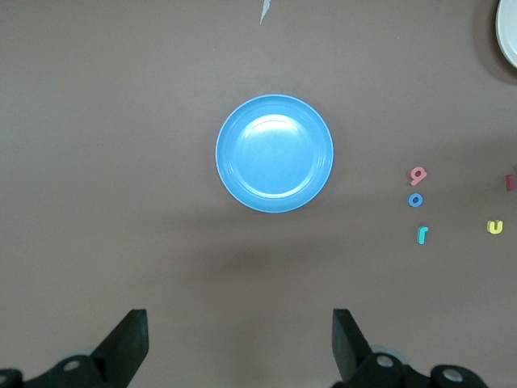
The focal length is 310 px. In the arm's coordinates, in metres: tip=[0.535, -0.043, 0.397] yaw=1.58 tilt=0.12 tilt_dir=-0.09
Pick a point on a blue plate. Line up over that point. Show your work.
Blue plate: pixel (273, 147)
Going straight down, the gripper lands at: (257, 186)
Error right in the image ≈ 0.029 m
Error up in the image ≈ 0.066 m
Image right, in the arm's axes = (cos(yaw), sin(yaw)) = (cos(1.58), sin(1.58)) = (-0.009, 1.000)
Image up, in the arm's axes = (-sin(yaw), cos(yaw)) = (-1.000, -0.009)
Move = error right * image right + error up * image up = 0.029 * (-0.009, 1.000) + 0.066 * (-1.000, -0.009) = (-0.066, 0.028) m
Goal = tip + move = (0.535, -0.043) + (-0.066, 0.028) = (0.469, -0.015) m
Distance to move = sqrt((-0.066)^2 + 0.028^2) = 0.072 m
Lined up before moving (within 0.02 m)? 0.072 >= 0.02, so no
